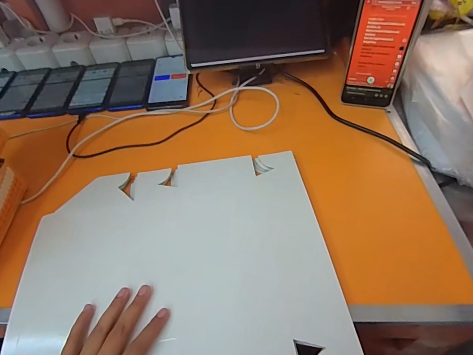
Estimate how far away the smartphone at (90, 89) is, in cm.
62.2
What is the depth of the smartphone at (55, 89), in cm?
62.6
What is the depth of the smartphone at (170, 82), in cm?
60.9
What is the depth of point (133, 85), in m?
0.613
